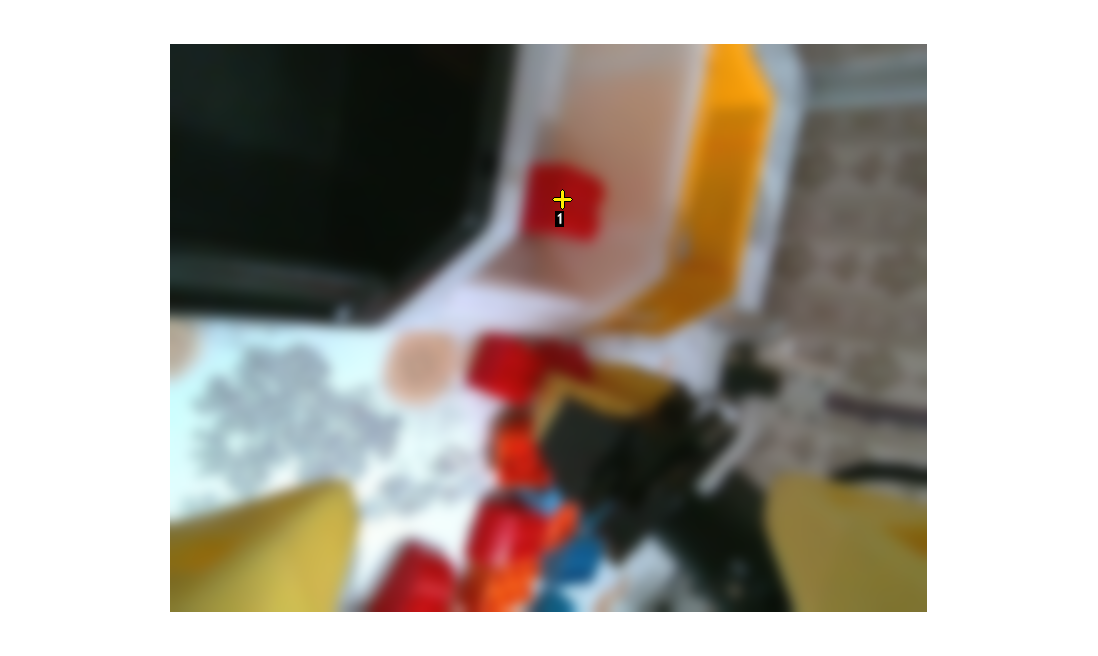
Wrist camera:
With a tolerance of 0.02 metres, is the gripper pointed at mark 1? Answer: nope
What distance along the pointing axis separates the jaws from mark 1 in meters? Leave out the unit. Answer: 0.150
